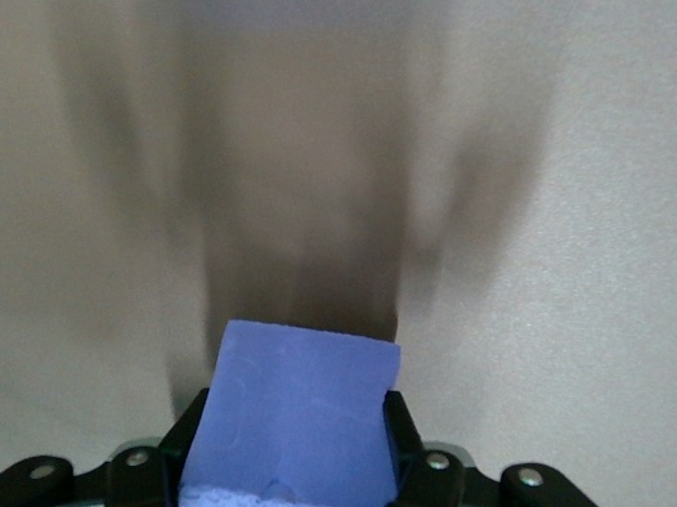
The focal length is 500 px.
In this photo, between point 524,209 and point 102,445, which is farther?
point 102,445

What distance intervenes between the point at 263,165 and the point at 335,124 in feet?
0.087

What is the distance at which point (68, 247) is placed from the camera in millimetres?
185

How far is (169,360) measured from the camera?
0.654ft

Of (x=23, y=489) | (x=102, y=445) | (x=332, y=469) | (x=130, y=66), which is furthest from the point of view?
(x=102, y=445)

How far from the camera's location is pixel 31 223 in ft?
0.604

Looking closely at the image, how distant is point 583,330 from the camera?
0.155 metres

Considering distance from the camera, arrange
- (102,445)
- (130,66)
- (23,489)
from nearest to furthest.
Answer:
1. (23,489)
2. (130,66)
3. (102,445)

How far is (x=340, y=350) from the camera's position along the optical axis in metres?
0.158

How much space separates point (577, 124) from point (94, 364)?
0.660 ft

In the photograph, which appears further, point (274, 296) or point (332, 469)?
point (274, 296)

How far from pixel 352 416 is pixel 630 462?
105mm

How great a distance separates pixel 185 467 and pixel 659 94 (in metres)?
0.148

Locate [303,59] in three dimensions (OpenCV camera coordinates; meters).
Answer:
(-0.010, -0.054, 0.138)

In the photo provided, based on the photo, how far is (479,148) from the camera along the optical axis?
0.138 metres

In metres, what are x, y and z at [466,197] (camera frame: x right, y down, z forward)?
(0.037, -0.016, 0.145)

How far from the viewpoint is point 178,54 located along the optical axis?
0.473 ft

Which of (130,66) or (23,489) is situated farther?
(130,66)

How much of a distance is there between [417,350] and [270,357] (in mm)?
51

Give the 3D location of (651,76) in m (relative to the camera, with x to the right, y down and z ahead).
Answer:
(0.077, -0.044, 0.122)

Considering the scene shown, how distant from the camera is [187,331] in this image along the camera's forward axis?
0.190 m

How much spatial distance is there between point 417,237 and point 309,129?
0.046m

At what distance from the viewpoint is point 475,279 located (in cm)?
15.6
